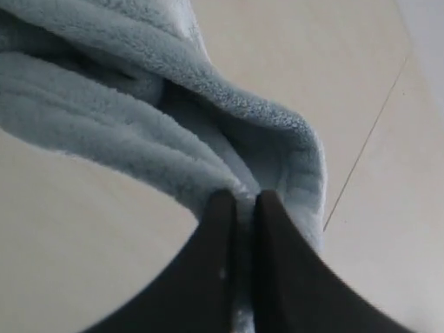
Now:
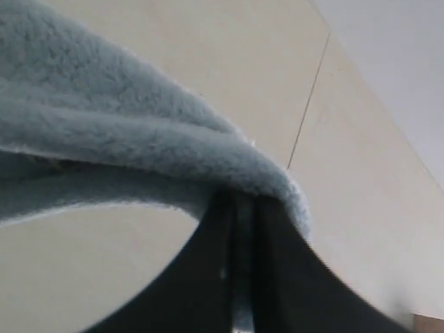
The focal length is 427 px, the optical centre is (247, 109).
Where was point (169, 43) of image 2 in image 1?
[262, 45]
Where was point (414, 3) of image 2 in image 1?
out of view
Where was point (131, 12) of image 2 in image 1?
[232, 9]
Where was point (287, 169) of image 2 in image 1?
[349, 188]
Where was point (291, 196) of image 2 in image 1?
moved
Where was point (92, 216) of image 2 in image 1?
[163, 218]
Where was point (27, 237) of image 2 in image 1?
[101, 232]
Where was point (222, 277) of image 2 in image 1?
on the gripper
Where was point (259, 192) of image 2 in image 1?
moved
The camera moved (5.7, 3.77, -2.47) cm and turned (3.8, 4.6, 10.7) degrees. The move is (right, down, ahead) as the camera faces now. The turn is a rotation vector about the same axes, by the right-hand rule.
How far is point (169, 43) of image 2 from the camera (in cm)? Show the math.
Same point in image 1: (262, 45)
Lens distortion: small
With the camera's turn undone = (262, 45) rotated by (-3.8, -4.6, -10.7) degrees = (218, 75)
Disparity in x = 218 - 169 = 49 px
Pixels from centre = 218 - 247 = -29 px
Depth = (focal length * move right - pixels from centre * move ahead) / disparity = (427 * 5.7 - (-29) * (-2.47)) / 49 = (2433.9 - 71.63) / 49 = 2362.27 / 49 = 48.2 cm
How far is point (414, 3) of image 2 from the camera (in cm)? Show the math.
Same point in image 1: out of view, so can't triangulate
Depth by eye ~ 64.7 cm
